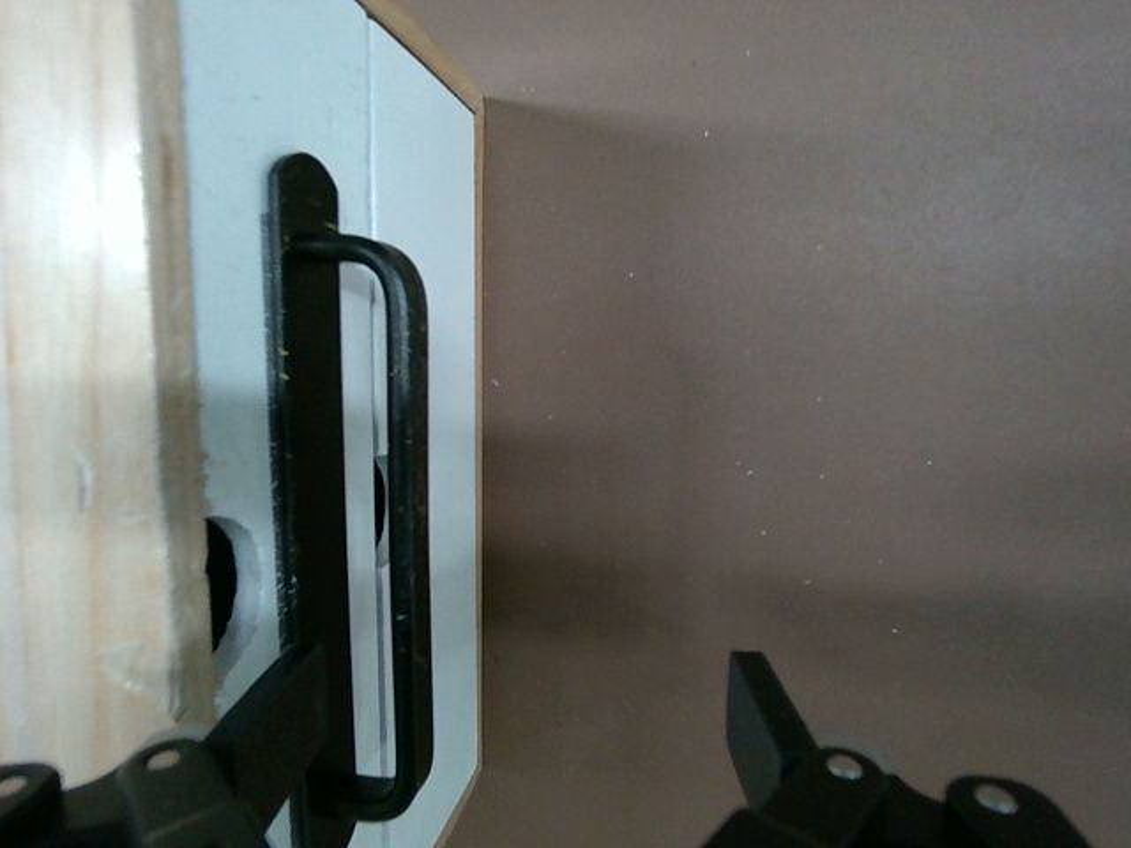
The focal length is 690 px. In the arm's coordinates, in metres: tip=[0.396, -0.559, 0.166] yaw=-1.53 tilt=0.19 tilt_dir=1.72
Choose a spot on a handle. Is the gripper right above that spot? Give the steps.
Handle: at (304, 195)
Spot straight below the gripper: (619, 518)
Gap right in the picture ~ -0.060 m
Gap up in the picture ~ 0.123 m
Picture right, in the arm's axes = (cos(yaw), sin(yaw)) = (cos(-1.53), sin(-1.53)) = (0.041, -0.999)
Picture up, in the arm's axes = (-sin(yaw), cos(yaw)) = (0.999, 0.041)
Move = gap right * picture right + gap up * picture up = -0.060 * (0.041, -0.999) + 0.123 * (0.999, 0.041) = (0.120, 0.065) m
Goal = tip + move = (0.396, -0.559) + (0.120, 0.065) = (0.516, -0.494) m
Distance to move = sqrt(0.120**2 + 0.065**2) = 0.136 m
Lined up (within 0.02 m)? 0.136 >= 0.02, so no
